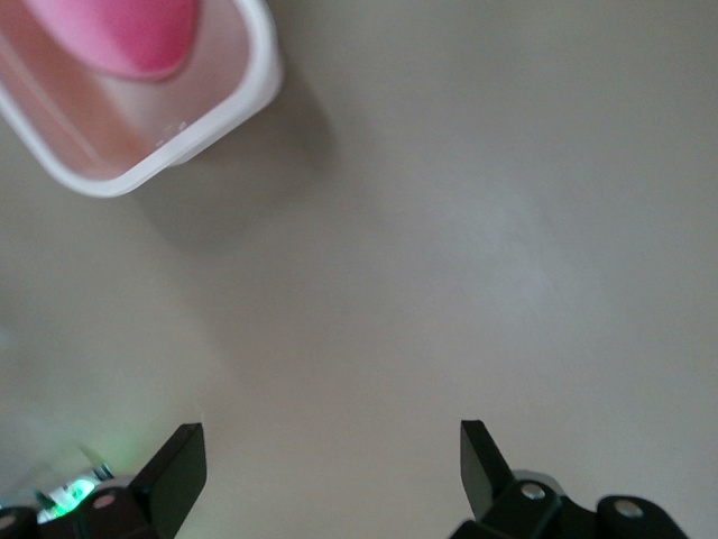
Question: Report the depth value at point (500, 174). Give it in centimetres. Tell me briefly.
Answer: The z-distance from the camera to point (500, 174) is 48.2 cm.

Question: From point (599, 215), how far is point (500, 174)? Give it in centimetres. Tell me briefly.
Answer: The actual distance between point (599, 215) and point (500, 174) is close to 12.0 cm.

Question: Find the distance between point (291, 518) and the camera. Give it in centimetres. Tell me briefly.
Answer: The distance between the lens and point (291, 518) is 63.3 cm.

Question: Give the depth of point (475, 43) relative to the camera. Give it in centimetres. Tell me briefly.
Answer: The range from the camera to point (475, 43) is 45.1 cm.

Question: What is the depth value of point (599, 215)? Give it in centimetres. Tell me briefly.
Answer: Point (599, 215) has a depth from the camera of 48.3 cm.

Question: Looking at this photo, would you say point (398, 264) is nearer to the camera than point (17, 393)?
Answer: Yes

Question: Range to point (392, 473)? Give it in centimetres. Tell me briefly.
Answer: In this image, the depth of point (392, 473) is roughly 59.7 cm.

